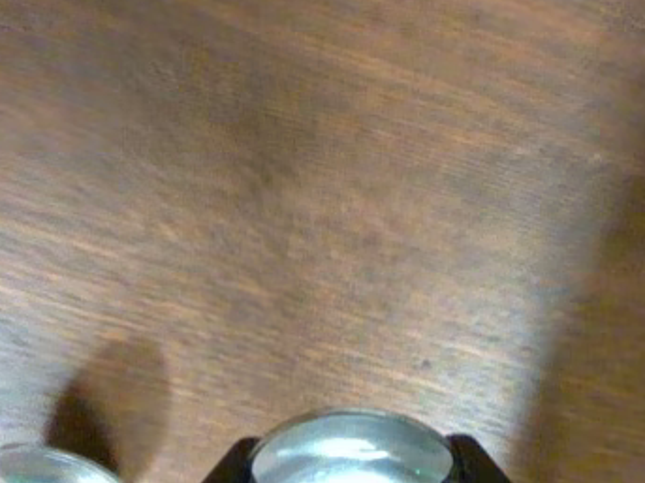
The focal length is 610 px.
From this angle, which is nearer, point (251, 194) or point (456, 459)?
point (456, 459)

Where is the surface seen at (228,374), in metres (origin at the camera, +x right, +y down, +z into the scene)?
(-0.021, 0.030, 0.139)

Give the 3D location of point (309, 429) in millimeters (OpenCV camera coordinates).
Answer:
(-2, 28, 90)

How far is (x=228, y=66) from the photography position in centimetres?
11.6

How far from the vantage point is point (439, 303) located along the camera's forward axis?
0.427 feet

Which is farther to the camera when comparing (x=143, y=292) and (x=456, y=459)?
(x=143, y=292)

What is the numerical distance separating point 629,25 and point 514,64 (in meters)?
0.022

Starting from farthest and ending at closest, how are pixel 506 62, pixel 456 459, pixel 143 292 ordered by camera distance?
pixel 143 292 > pixel 506 62 > pixel 456 459

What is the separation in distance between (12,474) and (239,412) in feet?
0.176

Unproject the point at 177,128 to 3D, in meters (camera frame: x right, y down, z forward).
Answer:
(-0.028, -0.022, 0.121)

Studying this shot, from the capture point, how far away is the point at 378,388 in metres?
0.138

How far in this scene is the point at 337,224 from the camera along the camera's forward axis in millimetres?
125

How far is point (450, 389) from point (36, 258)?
0.094 meters

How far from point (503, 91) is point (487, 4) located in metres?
0.016

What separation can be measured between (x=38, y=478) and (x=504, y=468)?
0.355 feet

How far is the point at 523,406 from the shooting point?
13.8 centimetres

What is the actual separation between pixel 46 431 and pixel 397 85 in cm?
11.3

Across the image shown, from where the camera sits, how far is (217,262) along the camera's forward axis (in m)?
0.130

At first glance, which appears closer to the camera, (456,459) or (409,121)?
(456,459)

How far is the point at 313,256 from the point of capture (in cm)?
12.8

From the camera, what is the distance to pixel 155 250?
0.130 metres

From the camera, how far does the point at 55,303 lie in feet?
0.442

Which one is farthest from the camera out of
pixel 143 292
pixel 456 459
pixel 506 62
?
pixel 143 292
